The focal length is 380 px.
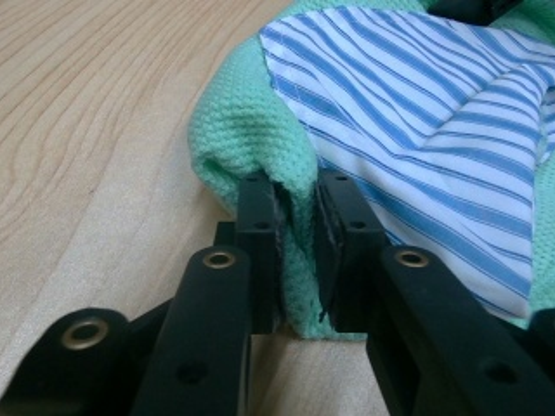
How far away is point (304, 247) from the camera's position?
94 millimetres

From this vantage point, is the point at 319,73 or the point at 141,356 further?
the point at 319,73

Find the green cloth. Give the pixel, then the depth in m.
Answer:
[238, 130], 0.096 m

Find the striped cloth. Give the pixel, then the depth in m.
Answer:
(437, 111), 0.114 m

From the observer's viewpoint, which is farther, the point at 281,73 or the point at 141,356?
the point at 281,73

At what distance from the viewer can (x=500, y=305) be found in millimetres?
81

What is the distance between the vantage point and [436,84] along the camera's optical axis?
0.121 meters

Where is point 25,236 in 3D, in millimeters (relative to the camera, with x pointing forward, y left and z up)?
(100, 69, -8)

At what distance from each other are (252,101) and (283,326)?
5.8 cm

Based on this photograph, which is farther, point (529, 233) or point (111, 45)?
point (111, 45)

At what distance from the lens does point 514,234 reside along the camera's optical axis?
0.278ft

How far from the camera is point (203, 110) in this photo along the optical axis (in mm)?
97

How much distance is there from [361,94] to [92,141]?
85 millimetres

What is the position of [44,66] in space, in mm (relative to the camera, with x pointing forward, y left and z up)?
(129, 82, 50)

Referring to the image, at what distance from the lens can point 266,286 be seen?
0.246 feet

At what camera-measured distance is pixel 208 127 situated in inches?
3.78

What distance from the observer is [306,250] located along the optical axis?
0.307 ft

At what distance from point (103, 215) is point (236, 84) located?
0.175 ft

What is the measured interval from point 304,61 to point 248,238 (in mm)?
62
